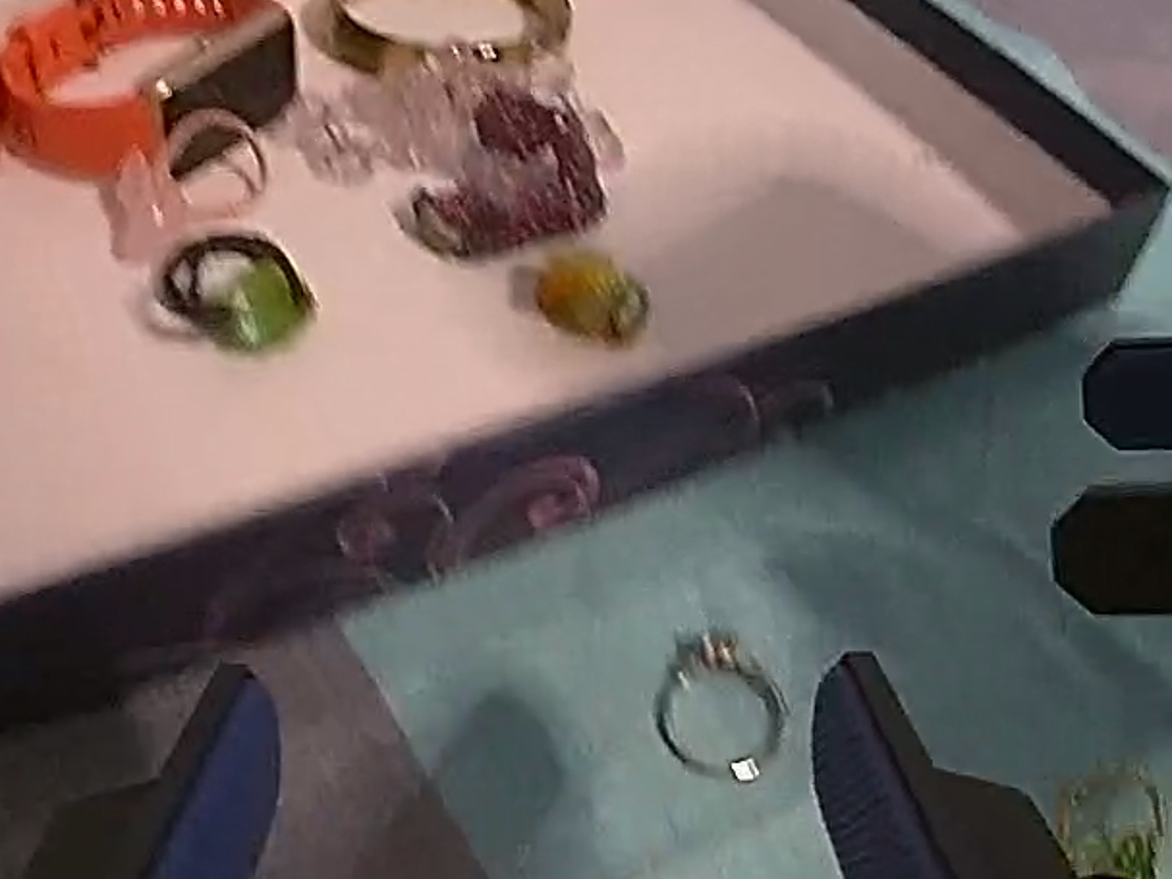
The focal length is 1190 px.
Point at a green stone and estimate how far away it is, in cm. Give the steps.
Pixel: (246, 304)
Opposite edges: (197, 333), (280, 250)
Size in the image = √((280 - 197)² + (333 - 250)²) = 117 px
Real size ≈ 2.1 cm
Depth = focal length · real size / size in the image = 1190 · 2.1 / 117 = 21.4 cm
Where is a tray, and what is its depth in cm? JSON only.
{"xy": [918, 45], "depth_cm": 27.7}
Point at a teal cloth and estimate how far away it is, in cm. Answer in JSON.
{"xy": [918, 528], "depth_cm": 19.4}
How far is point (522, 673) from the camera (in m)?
0.167
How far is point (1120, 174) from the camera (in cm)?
23.4
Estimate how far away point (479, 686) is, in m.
0.164
